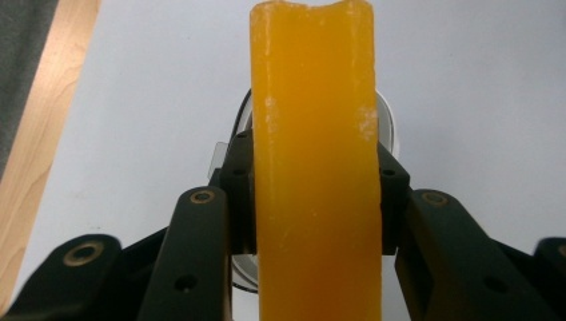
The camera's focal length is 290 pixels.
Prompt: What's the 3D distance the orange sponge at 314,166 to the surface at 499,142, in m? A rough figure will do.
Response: Approximately 0.18 m

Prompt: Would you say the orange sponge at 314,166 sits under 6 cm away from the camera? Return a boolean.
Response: False

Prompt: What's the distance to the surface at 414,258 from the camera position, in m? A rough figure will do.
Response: Approximately 0.07 m

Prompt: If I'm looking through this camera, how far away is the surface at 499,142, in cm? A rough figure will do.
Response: Approximately 19 cm

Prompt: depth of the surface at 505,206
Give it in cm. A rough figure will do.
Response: Approximately 19 cm

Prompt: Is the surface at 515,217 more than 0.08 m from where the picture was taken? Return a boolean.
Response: True

